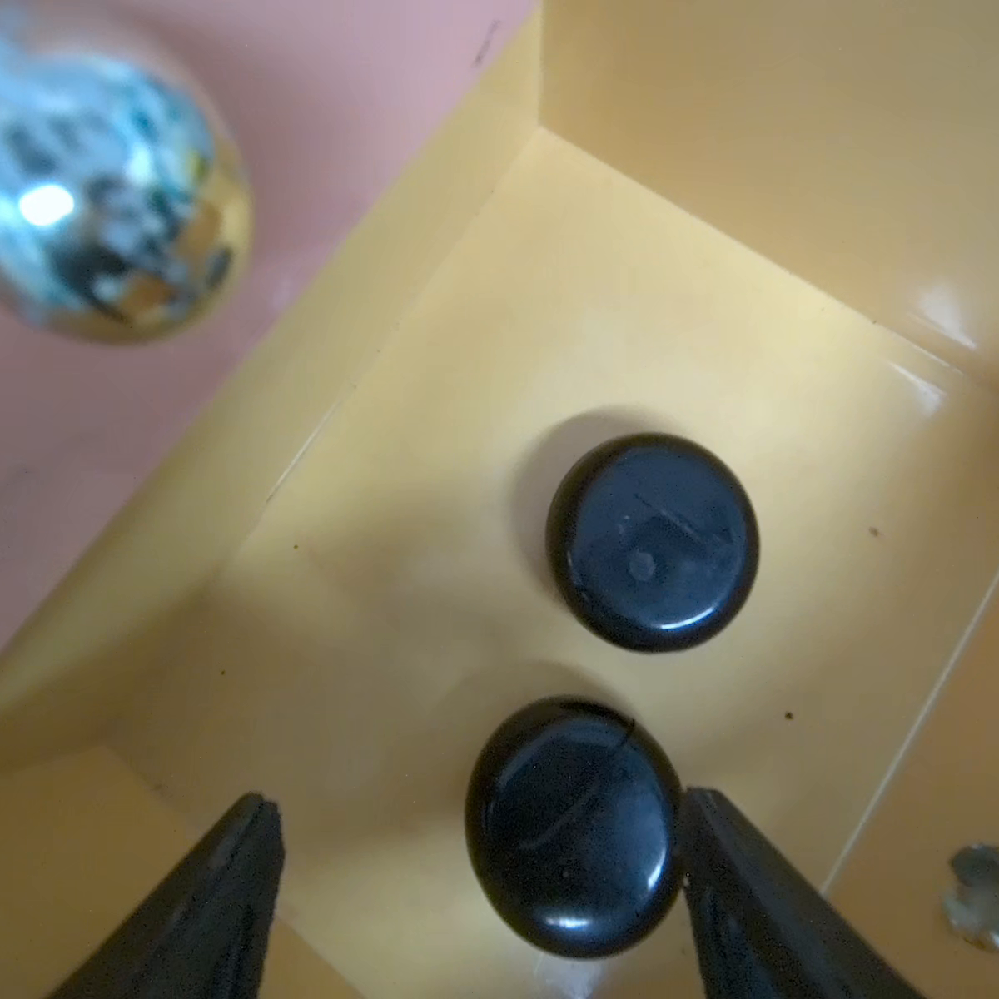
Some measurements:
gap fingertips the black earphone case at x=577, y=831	3.5 cm
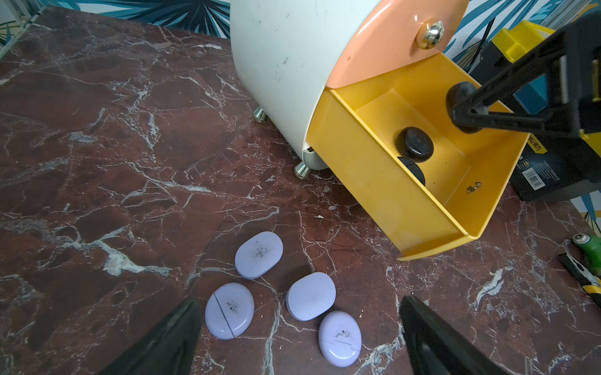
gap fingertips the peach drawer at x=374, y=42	18.6 cm
